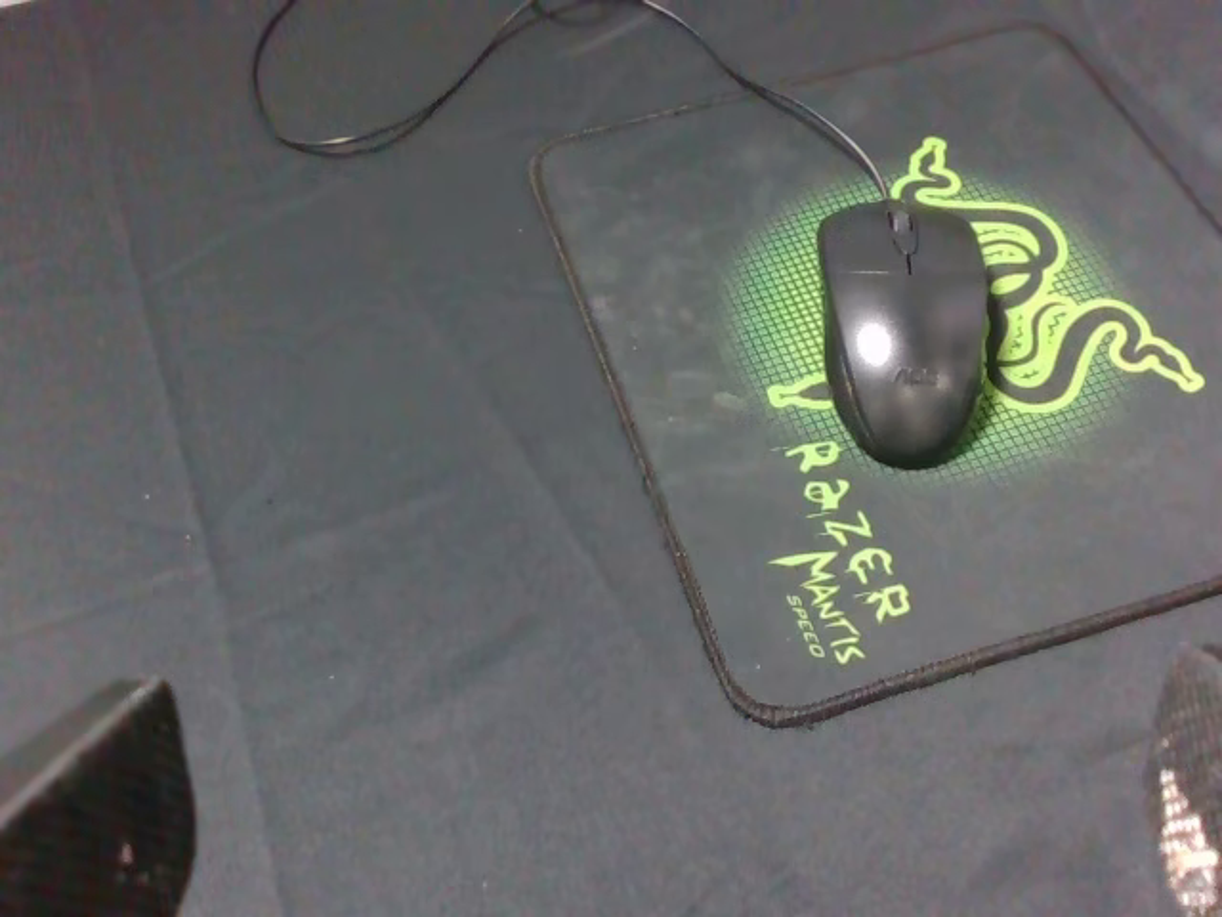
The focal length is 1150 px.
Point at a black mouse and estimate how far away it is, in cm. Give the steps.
Position in the image: (905, 281)
Edge pixels: (826, 338), (986, 329)
Size in the image = √((986 - 826)² + (338 - 329)²) = 160 px
Real size ≈ 5.3 cm
Depth = focal length × real size / size in the image = 1150 × 5.3 / 160 = 38.1 cm
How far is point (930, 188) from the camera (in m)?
0.471
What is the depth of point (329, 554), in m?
0.400
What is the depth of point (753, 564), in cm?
38.7
